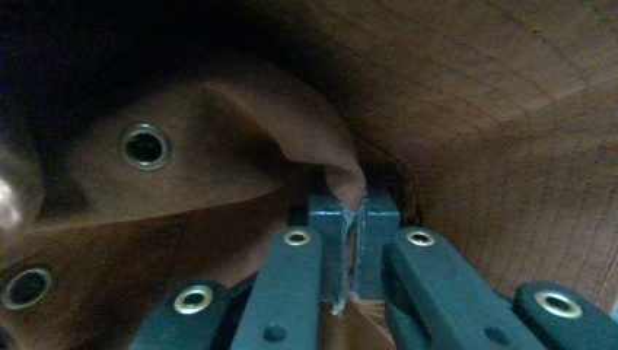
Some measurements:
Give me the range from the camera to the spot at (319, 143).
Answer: 8.7 centimetres
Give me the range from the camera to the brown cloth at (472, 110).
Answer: 9.0 centimetres
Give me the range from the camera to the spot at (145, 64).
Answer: 8.4 centimetres
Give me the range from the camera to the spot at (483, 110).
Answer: 8.9 centimetres
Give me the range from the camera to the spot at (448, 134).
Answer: 10.1 centimetres
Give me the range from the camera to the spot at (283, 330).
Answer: 4.9 centimetres
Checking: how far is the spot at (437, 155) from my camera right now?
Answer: 11.3 centimetres
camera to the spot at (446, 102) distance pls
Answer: 9.0 centimetres
